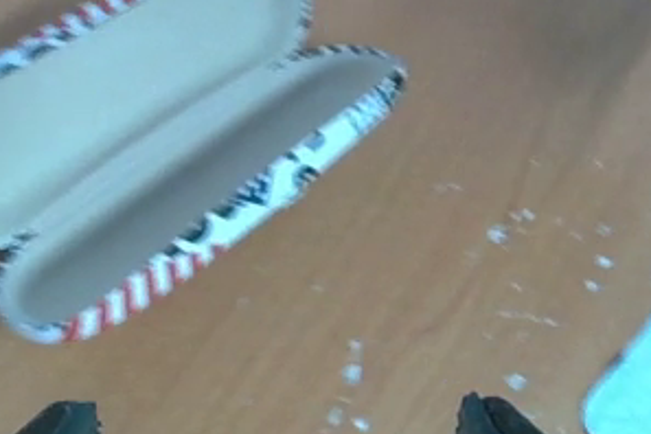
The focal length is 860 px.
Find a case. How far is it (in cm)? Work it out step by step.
Location: (119, 147)
Opposite edges: (68, 13), (234, 241)
Size in the image = √((234 − 68)² + (241 − 13)²) = 282 px
Physical size ≈ 9.2 cm
Distance from the camera = focal length × physical size / size in the image = 860 × 9.2 / 282 = 28.1 cm
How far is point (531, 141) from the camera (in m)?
0.35
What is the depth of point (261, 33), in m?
0.33
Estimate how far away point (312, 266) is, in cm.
30.9
